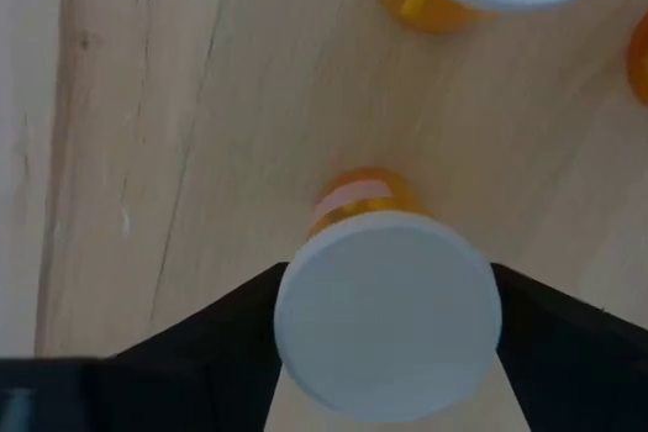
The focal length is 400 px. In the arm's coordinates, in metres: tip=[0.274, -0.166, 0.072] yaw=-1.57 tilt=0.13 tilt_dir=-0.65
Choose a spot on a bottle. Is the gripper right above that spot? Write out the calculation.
Bottle: at (388, 311)
Where the gripper would land: (393, 283)
Error right in the image ~ -0.007 m
Error up in the image ~ 0.008 m (measured parallel to the ground, though from here the point appears below the landing spot)
Image right, in the arm's axes = (cos(yaw), sin(yaw)) = (cos(-1.57), sin(-1.57)) = (0.001, -1.000)
Image up, in the arm's axes = (-sin(yaw), cos(yaw)) = (1.000, 0.001)
Move = error right * image right + error up * image up = -0.007 * (0.001, -1.000) + 0.008 * (1.000, 0.001) = (0.008, 0.007) m
Target = tip + move = (0.274, -0.166) + (0.008, 0.007) = (0.282, -0.159) m
Distance to move = sqrt(0.008**2 + 0.007**2) = 0.011 m
Lined up (within 0.02 m)? 0.011 < 0.02, so yes
